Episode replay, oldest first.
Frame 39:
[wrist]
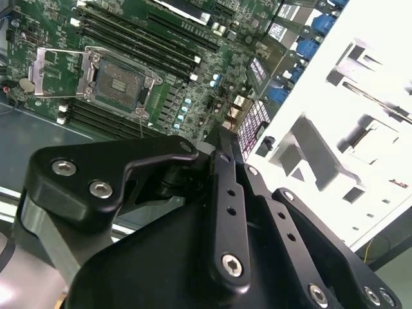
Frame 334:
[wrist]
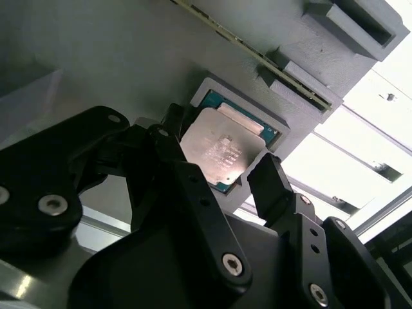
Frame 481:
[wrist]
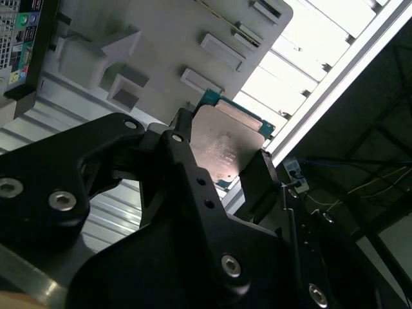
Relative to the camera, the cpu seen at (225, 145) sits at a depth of 0.145 m.
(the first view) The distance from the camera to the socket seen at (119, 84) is 0.337 m.
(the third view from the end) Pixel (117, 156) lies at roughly 0.086 m from the camera.
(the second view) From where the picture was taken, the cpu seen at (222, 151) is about 0.148 m away.
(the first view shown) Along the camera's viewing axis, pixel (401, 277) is 1.702 m out.
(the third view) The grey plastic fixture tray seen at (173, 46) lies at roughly 0.311 m from the camera.
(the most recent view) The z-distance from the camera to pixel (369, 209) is 1.528 m.
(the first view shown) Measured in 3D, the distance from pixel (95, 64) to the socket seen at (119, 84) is 0.037 m.
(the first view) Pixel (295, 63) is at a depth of 0.212 m.
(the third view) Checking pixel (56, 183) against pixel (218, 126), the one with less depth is pixel (56, 183).
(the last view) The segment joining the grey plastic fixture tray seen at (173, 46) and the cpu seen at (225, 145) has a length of 0.214 m.
